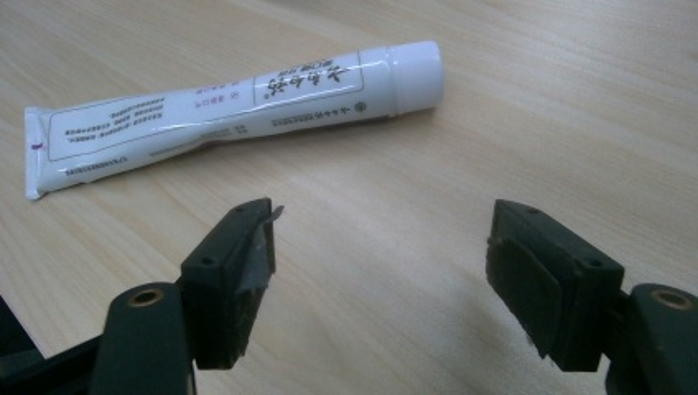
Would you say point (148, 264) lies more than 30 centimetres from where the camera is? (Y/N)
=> N
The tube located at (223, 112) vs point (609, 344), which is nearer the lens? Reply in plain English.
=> When the tube located at (223, 112) and point (609, 344) are compared by distance to the camera, the closer is point (609, 344).
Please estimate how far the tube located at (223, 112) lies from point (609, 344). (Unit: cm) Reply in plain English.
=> From the tube located at (223, 112) to point (609, 344) it is 14.3 centimetres.
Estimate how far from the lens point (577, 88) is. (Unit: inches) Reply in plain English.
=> The camera sees point (577, 88) at a depth of 6.3 inches.
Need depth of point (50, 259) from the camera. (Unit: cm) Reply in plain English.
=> Point (50, 259) sits 15.6 centimetres from the camera.
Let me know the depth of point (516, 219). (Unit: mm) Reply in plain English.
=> The camera is separated from point (516, 219) by 83 millimetres.
